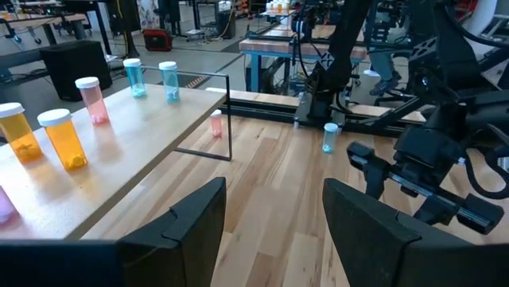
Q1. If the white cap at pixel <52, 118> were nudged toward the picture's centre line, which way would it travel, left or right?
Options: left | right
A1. right

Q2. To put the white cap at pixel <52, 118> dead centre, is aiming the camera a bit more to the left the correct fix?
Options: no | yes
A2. yes

